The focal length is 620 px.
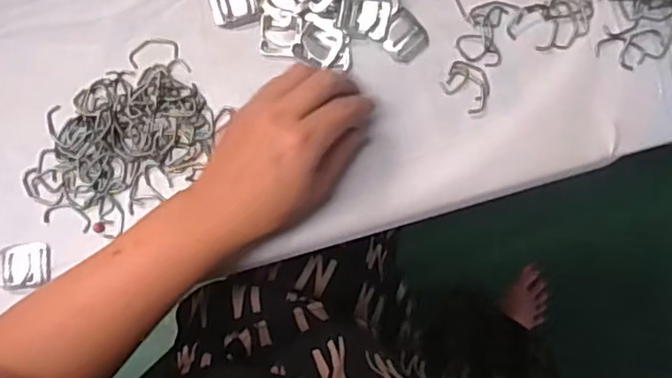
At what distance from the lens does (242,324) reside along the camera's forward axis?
1.595ft

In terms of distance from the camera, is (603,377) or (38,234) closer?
(38,234)

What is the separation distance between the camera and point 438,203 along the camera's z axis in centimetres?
45.2

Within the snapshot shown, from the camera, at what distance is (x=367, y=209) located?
45.2cm

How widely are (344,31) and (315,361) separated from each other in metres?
0.237

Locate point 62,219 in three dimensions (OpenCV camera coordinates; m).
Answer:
(-0.202, 0.023, 0.449)

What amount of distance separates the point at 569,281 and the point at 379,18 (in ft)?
3.032

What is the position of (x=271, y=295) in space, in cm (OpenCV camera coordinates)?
(-5.2, 8.6, 49.7)

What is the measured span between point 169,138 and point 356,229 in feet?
0.502

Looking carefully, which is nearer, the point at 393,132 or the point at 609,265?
the point at 393,132

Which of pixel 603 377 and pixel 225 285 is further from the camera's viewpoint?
pixel 603 377

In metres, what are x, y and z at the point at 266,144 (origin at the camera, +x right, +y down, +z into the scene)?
(-0.041, -0.026, 0.360)

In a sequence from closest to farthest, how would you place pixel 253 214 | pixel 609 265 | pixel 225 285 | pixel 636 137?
1. pixel 253 214
2. pixel 636 137
3. pixel 225 285
4. pixel 609 265

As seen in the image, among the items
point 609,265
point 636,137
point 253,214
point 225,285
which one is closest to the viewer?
point 253,214

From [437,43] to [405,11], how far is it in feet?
0.107

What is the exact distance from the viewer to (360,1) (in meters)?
0.446

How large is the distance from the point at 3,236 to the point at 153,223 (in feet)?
0.498

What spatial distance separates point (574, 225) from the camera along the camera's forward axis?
1.199 meters

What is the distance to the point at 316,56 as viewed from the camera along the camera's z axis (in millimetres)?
447

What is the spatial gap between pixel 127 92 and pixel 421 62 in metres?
0.217

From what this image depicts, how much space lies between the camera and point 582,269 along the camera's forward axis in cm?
120.0

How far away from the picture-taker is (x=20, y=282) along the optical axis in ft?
1.438

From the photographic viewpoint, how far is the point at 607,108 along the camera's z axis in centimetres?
44.5
